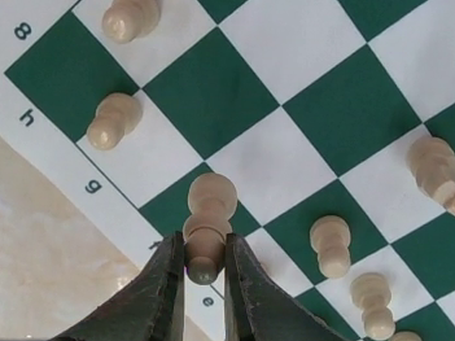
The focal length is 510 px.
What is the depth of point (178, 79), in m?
0.188
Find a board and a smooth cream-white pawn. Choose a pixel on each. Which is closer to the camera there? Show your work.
Board: at (397, 3), depth ≈ 16.9 cm
Smooth cream-white pawn: at (368, 291), depth ≈ 21.0 cm
Depths: 16.9 < 21.0
Answer: board
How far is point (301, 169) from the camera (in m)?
0.198
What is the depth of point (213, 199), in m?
0.165
